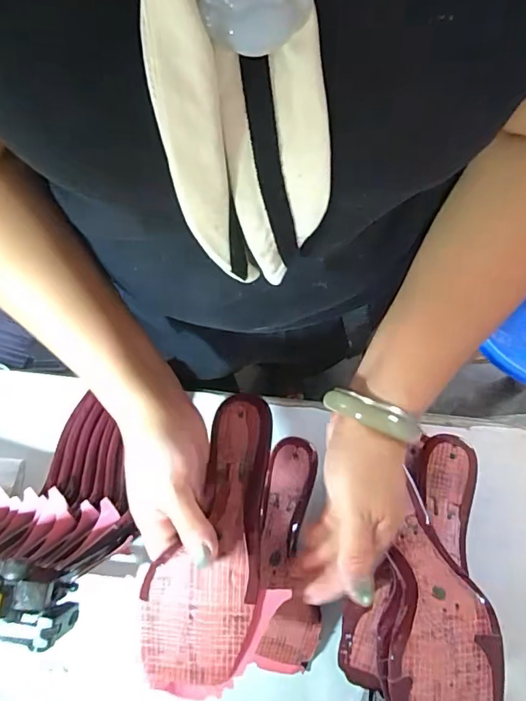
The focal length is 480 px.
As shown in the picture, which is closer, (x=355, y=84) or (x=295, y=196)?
(x=355, y=84)

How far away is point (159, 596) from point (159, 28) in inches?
13.25

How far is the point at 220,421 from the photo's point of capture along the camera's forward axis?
1.359 ft

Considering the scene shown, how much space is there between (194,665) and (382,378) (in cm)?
24.5

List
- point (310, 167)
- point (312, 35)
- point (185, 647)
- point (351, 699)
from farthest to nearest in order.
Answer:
point (351, 699), point (185, 647), point (310, 167), point (312, 35)

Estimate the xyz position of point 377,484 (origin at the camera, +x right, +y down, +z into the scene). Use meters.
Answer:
(0.074, 0.087, 0.307)

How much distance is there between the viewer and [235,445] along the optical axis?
39.9cm

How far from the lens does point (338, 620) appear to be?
48.0 cm

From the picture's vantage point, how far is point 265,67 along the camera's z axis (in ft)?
0.53

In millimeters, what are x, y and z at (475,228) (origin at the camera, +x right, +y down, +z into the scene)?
(137, -79, 311)

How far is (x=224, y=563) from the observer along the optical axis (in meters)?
0.33

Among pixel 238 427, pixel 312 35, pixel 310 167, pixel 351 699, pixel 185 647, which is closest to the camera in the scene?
pixel 312 35

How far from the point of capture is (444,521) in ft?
1.36

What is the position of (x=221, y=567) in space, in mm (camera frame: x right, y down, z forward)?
(-29, 151, 333)

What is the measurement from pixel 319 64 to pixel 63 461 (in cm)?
42.2

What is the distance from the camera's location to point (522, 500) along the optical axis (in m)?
0.51

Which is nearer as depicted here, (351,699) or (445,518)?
(445,518)

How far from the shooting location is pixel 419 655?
0.33 m

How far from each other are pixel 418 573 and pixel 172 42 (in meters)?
0.37

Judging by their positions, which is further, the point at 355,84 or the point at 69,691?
the point at 69,691

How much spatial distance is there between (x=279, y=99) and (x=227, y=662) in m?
0.35

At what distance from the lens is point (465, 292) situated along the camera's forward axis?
310mm

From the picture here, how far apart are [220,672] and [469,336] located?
292mm
